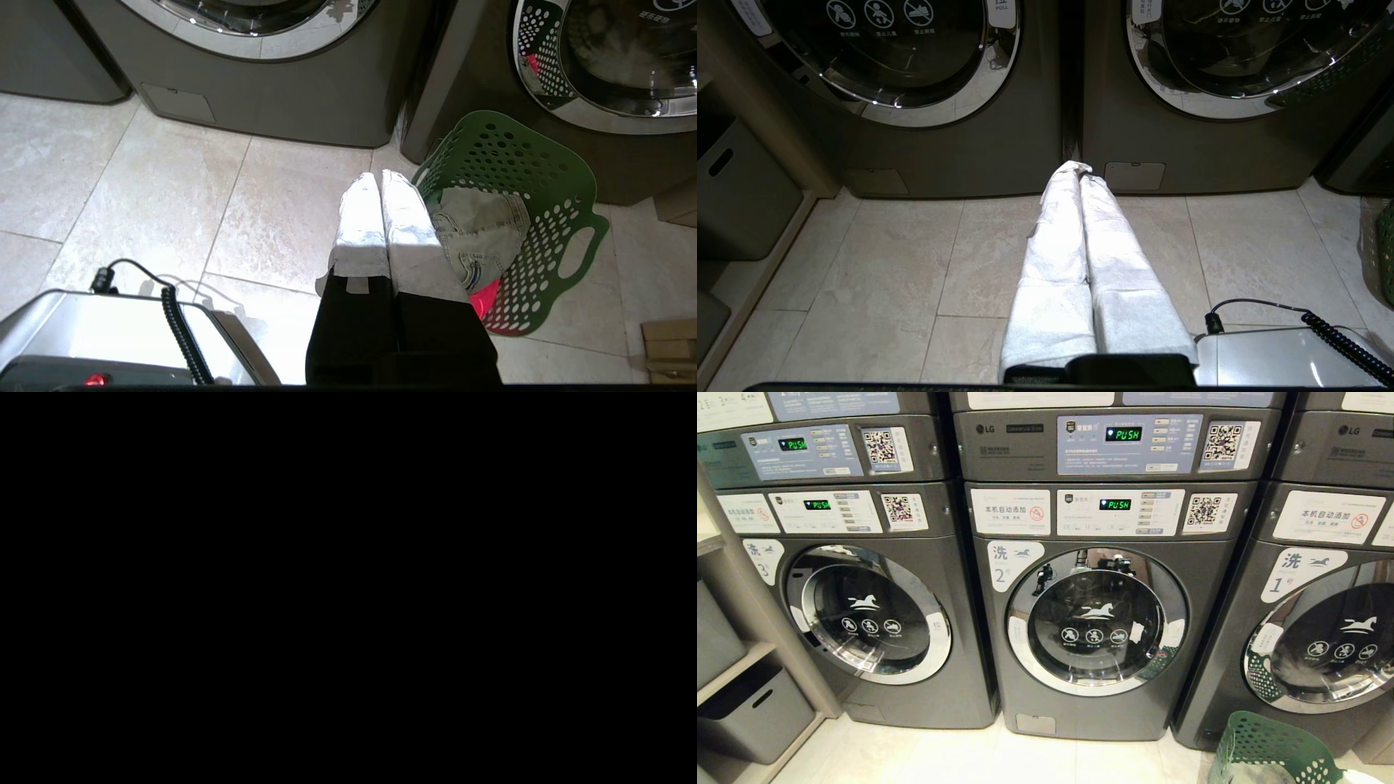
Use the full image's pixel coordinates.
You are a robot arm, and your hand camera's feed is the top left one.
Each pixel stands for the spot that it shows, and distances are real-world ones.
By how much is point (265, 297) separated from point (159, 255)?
10.90 inches

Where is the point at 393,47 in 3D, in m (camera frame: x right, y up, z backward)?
(0.086, 0.278, -0.667)

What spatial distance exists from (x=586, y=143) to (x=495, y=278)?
0.348m

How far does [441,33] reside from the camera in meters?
0.646

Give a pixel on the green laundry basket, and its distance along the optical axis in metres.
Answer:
(544,180), 0.734 metres

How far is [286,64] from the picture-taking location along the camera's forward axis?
73.2cm

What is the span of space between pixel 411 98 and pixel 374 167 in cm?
22.0

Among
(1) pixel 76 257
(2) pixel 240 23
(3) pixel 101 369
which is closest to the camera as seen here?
(3) pixel 101 369

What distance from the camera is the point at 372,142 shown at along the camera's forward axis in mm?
953

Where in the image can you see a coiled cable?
(180,327)

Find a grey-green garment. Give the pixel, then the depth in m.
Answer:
(484, 229), 0.758 m

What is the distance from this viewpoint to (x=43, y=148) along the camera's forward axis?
0.951m

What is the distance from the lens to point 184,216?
887mm

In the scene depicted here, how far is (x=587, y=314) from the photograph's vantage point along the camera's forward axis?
2.805 feet

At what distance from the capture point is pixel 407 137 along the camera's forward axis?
0.914 metres

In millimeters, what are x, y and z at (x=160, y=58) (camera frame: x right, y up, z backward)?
(-406, 296, -767)

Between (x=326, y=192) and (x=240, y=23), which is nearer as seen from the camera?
(x=240, y=23)

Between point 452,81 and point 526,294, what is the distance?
0.422m

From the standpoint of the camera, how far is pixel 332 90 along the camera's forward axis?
78.9cm

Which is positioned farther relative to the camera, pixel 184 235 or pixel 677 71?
pixel 184 235

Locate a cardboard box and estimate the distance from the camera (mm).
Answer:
[669, 338], 774 mm
